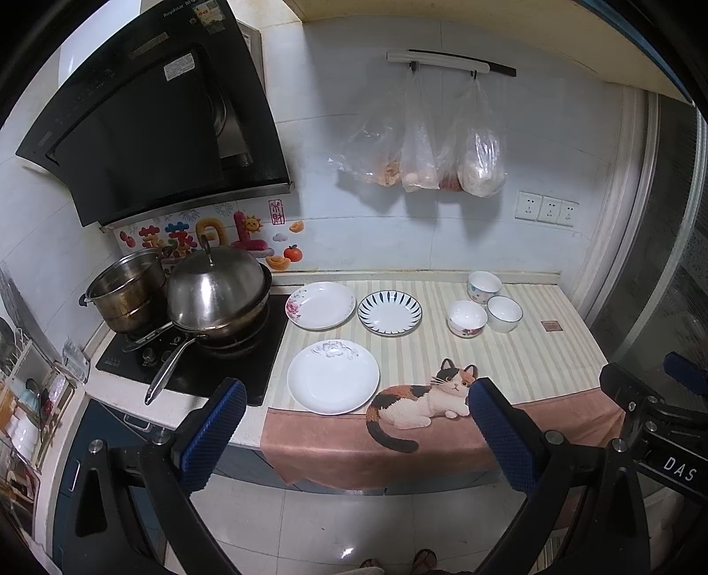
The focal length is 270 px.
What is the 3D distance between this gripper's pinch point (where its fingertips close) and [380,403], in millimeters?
456

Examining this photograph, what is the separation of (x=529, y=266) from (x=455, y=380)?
1.790 feet

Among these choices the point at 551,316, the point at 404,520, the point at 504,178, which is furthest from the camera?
the point at 404,520

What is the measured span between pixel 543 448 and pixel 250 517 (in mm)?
1308

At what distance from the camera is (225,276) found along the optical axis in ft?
1.821

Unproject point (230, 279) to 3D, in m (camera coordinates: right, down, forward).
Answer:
(-0.281, -0.047, 0.563)

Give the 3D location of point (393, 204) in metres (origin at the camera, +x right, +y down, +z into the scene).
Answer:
(0.106, -0.265, 0.710)

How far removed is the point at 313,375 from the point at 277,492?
806 mm

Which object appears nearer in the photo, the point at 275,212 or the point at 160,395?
the point at 160,395

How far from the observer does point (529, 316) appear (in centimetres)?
71.8

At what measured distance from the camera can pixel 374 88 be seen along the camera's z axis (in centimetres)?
49.8

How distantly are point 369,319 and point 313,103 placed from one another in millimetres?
592

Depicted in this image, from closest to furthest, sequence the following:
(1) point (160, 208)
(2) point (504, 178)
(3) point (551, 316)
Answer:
(2) point (504, 178) < (1) point (160, 208) < (3) point (551, 316)

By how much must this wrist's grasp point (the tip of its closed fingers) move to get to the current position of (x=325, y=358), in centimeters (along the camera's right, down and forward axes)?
(-7.3, 10.4, 51.3)

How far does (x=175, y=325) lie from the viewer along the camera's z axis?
524 mm

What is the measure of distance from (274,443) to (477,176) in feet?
2.312

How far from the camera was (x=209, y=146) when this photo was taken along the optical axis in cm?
39.7

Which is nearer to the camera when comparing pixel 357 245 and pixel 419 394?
pixel 419 394

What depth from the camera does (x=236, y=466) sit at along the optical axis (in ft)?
2.519

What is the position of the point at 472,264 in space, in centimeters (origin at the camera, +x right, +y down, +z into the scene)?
(38.5, -11.9, 82.3)

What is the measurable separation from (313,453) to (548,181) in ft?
3.094

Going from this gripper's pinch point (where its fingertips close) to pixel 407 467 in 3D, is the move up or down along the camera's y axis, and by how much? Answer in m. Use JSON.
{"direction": "down", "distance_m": 0.309}

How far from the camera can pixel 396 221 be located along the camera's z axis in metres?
0.744

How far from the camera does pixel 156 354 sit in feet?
2.064

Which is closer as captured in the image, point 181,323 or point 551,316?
point 181,323

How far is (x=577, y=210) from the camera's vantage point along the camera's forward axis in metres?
0.641

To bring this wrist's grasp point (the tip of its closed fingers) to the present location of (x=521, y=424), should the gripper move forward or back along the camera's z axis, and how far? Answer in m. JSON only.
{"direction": "back", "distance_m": 0.057}
